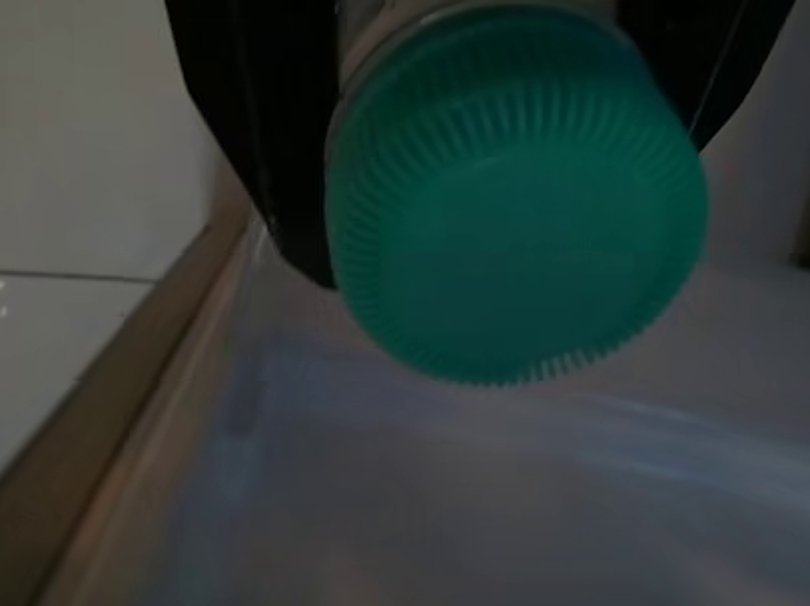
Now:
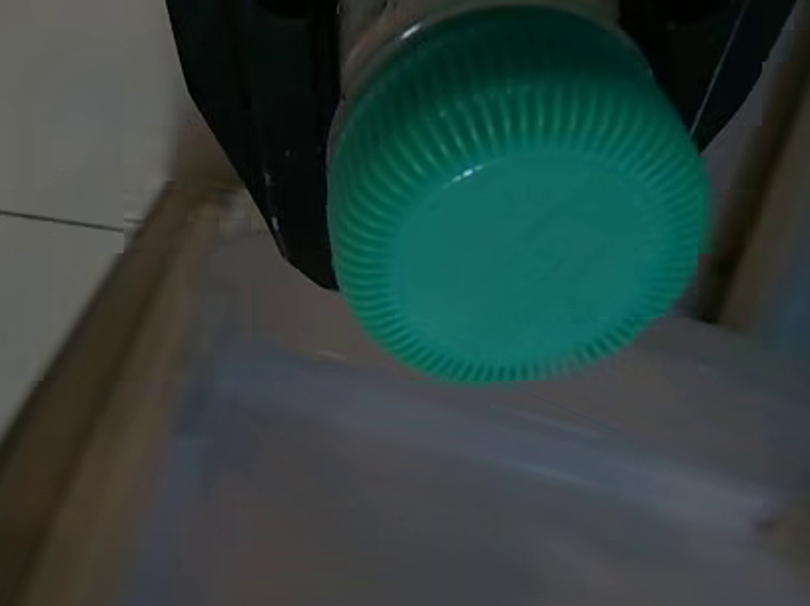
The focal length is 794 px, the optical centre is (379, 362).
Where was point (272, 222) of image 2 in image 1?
on the gripper
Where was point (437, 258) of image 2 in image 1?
moved
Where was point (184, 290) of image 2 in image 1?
[224, 287]
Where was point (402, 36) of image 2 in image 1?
moved
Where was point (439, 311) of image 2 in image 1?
moved
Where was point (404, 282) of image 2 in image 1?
moved
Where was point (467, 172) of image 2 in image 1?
moved
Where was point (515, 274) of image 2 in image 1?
moved
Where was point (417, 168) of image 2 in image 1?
moved
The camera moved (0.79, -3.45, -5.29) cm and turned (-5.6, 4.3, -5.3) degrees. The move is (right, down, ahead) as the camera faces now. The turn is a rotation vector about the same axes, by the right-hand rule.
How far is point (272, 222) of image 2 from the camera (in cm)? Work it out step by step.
Same point in image 1: it moves with the camera, so can't triangulate
Depth ≈ 8.2 cm
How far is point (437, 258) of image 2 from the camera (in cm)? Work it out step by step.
Same point in image 1: it moved, so can't triangulate
Depth ≈ 6.6 cm
